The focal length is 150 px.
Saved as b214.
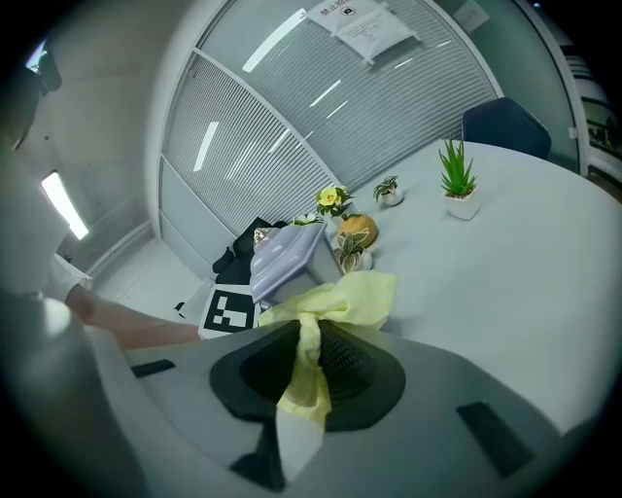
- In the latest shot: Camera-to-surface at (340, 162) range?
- 742 millimetres
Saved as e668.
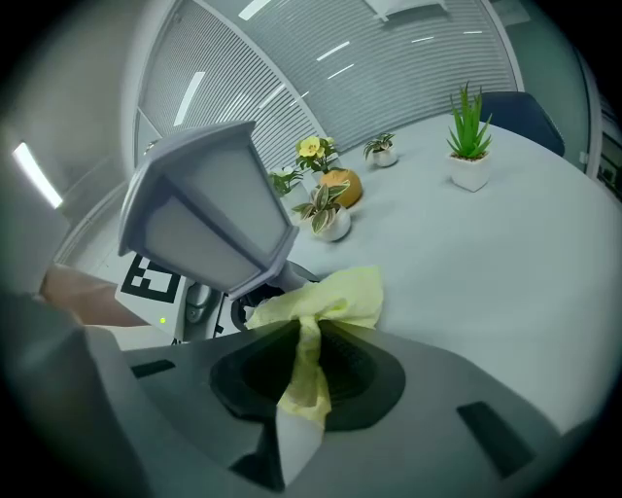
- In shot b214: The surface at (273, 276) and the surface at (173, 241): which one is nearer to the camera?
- the surface at (273, 276)
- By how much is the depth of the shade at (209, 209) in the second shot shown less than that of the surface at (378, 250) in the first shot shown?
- 258 millimetres
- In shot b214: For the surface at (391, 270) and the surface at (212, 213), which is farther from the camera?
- the surface at (212, 213)
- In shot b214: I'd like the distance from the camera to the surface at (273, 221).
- 1133 millimetres
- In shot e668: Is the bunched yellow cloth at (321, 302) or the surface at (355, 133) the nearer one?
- the bunched yellow cloth at (321, 302)
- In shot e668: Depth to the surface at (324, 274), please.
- 202 millimetres
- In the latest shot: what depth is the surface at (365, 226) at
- 218 millimetres
